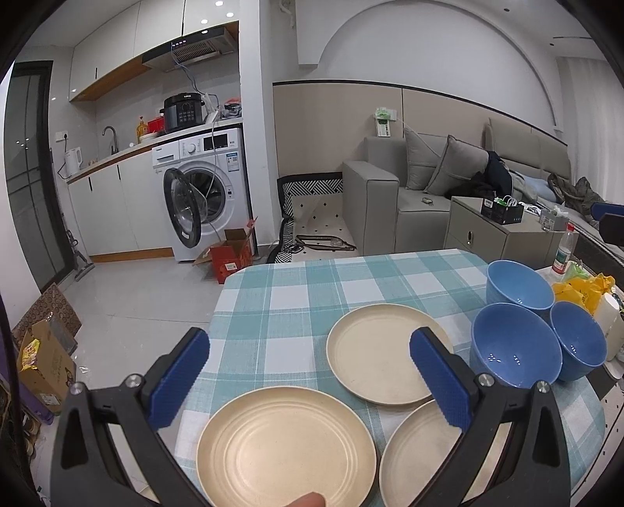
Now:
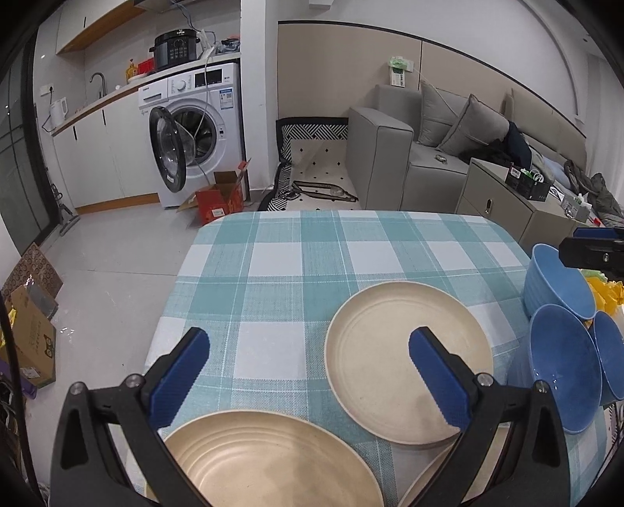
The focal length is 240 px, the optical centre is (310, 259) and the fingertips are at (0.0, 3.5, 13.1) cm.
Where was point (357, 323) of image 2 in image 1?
[348, 334]
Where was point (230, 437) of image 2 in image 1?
[262, 410]
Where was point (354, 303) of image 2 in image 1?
[346, 320]
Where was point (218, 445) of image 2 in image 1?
[254, 417]
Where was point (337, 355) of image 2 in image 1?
[336, 354]
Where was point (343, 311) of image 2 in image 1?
[338, 325]
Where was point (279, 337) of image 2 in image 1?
[295, 346]
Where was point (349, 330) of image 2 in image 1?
[343, 338]
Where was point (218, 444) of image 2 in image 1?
[254, 416]
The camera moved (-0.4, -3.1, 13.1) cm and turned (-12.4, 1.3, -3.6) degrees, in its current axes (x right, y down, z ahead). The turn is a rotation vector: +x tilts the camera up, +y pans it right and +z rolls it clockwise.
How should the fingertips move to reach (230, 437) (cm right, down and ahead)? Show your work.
Same point in image 1: (262, 410)
Lens distortion: too large to triangulate
Estimated depth: about 16.1 cm
Right of the camera: about -7.1 cm
Down from the camera: about 15.9 cm
Offset = (right, down, depth) - fingertips = (-7.1, 15.9, 16.1) - (0.0, 3.5, 13.1) = (-7.1, 12.4, 3.0) cm
Between the fingers? no
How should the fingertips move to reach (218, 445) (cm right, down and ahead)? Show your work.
Same point in image 1: (254, 417)
Lens distortion: too large to triangulate
Estimated depth: about 15.4 cm
Right of the camera: about -8.2 cm
Down from the camera: about 16.7 cm
Offset = (right, down, depth) - fingertips = (-8.2, 16.7, 15.4) - (0.0, 3.5, 13.1) = (-8.2, 13.2, 2.3) cm
Between the fingers? no
